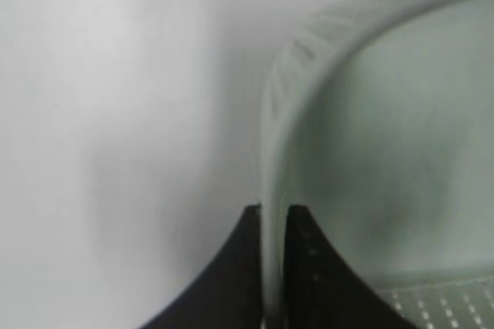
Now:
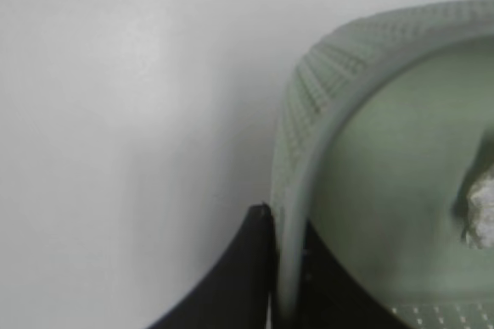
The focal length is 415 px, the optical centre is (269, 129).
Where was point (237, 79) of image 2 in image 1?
[224, 15]
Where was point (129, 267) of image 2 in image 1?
[76, 264]
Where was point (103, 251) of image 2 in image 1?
[39, 243]
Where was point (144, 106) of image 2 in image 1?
[85, 50]
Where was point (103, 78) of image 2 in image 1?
[19, 4]
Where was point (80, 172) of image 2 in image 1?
out of view
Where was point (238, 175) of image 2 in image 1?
[224, 153]
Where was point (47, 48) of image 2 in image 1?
out of view
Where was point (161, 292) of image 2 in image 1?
[120, 294]
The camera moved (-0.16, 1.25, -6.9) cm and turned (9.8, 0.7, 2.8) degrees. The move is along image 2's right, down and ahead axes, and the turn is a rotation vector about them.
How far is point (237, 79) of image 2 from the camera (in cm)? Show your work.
In image 1: (224, 15)
Lens distortion: small
Corrected for the turn = (224, 15) rotated by (-9.8, -0.7, -2.8) degrees = (217, 91)
Disparity in x = 217 − 237 = -20 px
Pixels from centre = 217 − 269 = -52 px
Depth = (focal length × move right − pixels from centre × move ahead) / disparity = (415 × (-0.16) − (-52) × (-6.9)) / (-20) = (-66.4 − 358.8) / (-20) = -425.2 / (-20) = 21.3 cm
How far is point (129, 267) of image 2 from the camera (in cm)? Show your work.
In image 1: (76, 264)
Lens distortion: small
Corrected for the turn = (76, 264) rotated by (-9.8, -0.7, -2.8) degrees = (64, 360)
Disparity in y = 360 − 267 = 93 px
Pixels from centre = 360 − 129 = 231 px
Depth = (focal length × move down − pixels from centre × move ahead) / disparity = (415 × 1.25 − 231 × (-6.9)) / 93 = (518.75 − (-1593.9)) / 93 = 2112.65 / 93 = 22.7 cm
